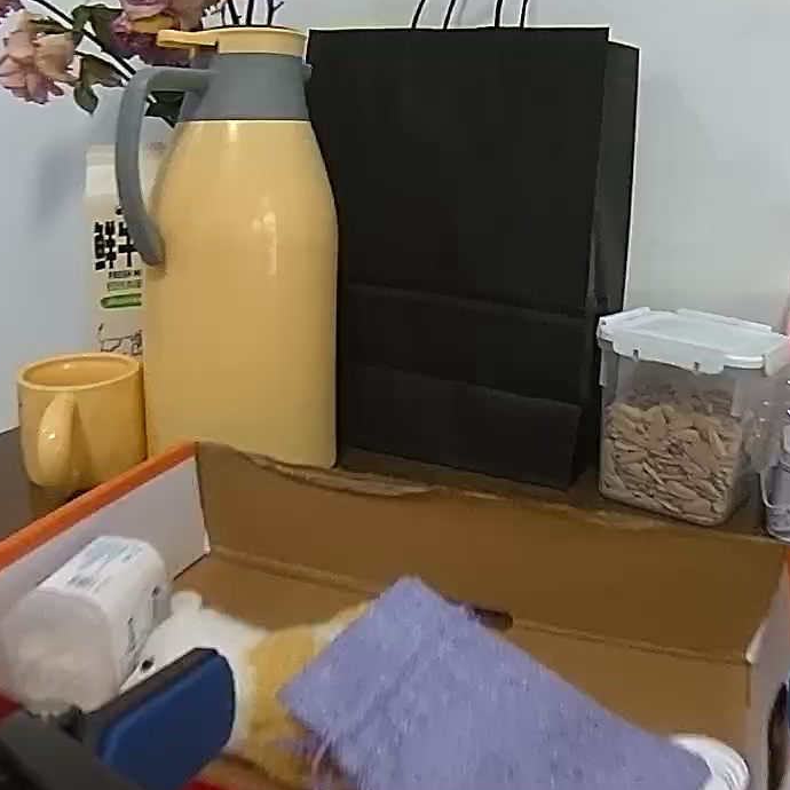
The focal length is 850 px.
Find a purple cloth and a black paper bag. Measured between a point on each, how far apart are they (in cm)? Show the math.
Purple cloth: pixel (465, 742), depth ≈ 28.9 cm
Black paper bag: pixel (478, 153), depth ≈ 57.4 cm
Gap in the image plane ≈ 31.3 cm
Depth gap = 57.4 - 28.9 = 28.5 cm
Distance = √(gap in the image plane² + depth gap²) = √(31.3² + 28.5²) = 42.3 cm
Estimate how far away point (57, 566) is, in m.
0.345
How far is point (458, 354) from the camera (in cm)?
61.9
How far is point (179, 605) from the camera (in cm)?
33.8
